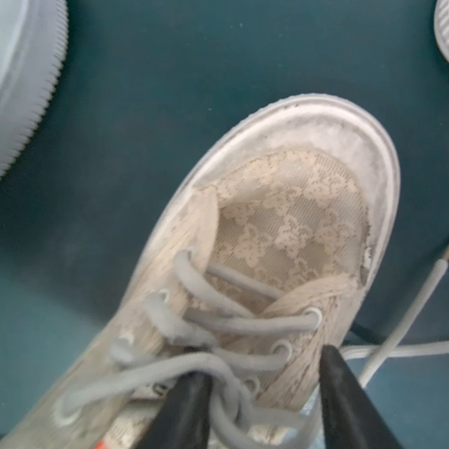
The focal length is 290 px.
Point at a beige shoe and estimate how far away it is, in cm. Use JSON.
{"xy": [277, 218], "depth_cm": 13.7}
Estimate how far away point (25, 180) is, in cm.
18.2
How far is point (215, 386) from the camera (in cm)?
7.8
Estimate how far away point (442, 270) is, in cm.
15.5
